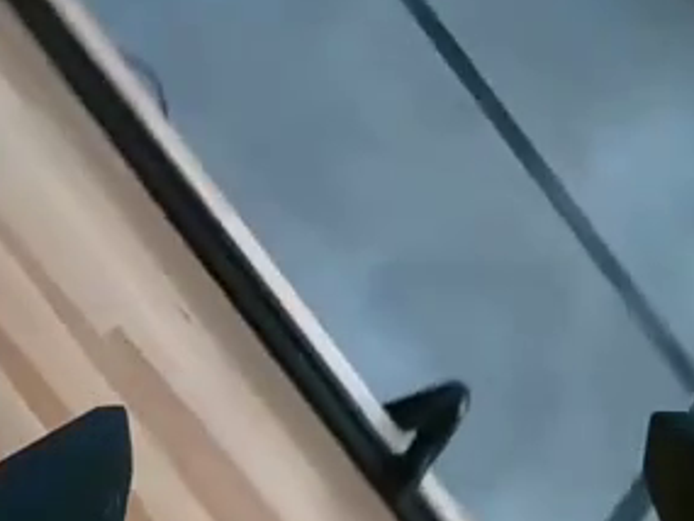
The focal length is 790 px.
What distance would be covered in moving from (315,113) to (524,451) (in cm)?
86.1

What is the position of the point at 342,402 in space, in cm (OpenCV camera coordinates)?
(-0.3, 9.5, 52.1)

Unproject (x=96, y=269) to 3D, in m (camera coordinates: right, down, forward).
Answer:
(-0.155, 0.006, 0.485)

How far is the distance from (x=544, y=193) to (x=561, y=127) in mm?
225

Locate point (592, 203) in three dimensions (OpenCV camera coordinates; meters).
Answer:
(0.636, -0.146, 2.058)

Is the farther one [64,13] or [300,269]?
[300,269]

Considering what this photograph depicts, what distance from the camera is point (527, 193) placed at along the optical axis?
1.956 m

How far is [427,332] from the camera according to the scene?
1670 millimetres

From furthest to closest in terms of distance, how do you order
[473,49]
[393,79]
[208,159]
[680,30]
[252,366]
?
[680,30]
[473,49]
[393,79]
[208,159]
[252,366]

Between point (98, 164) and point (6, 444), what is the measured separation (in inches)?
7.31

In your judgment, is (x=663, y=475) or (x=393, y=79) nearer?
(x=663, y=475)

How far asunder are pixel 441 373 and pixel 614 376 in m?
0.499

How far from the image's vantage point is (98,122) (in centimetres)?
51.9

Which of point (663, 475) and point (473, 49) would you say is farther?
point (473, 49)

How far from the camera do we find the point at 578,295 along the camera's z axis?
1915 mm

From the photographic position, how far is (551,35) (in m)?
2.217

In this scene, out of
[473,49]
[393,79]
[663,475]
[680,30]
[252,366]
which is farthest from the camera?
[680,30]

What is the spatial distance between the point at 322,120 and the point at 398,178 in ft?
0.695

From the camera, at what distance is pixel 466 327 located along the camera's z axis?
1.724m

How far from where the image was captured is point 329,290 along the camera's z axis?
62.85 inches

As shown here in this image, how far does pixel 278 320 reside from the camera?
0.521 m

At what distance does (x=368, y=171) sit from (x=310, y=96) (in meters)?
0.208

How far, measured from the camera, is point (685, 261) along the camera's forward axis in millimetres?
2157
